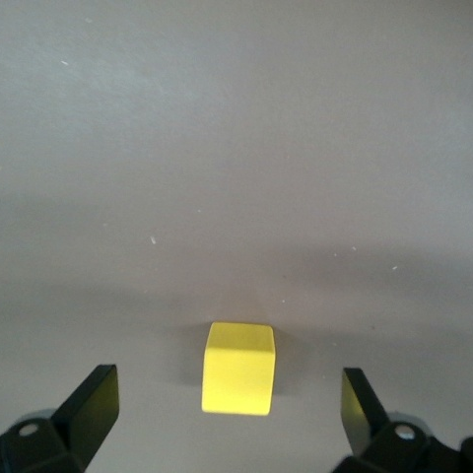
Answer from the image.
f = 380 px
**Estimate the camera's range to the yellow block.**
about 26 centimeters

